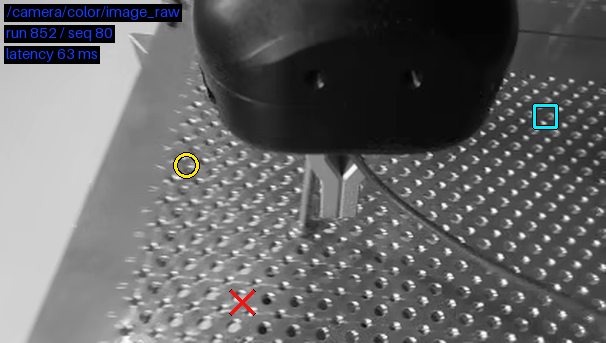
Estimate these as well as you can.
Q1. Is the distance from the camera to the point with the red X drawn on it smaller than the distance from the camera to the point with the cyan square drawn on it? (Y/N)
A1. Y.

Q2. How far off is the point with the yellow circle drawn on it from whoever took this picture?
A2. 0.362 metres.

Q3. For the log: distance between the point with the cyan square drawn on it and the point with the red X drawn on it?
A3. 0.325 metres.

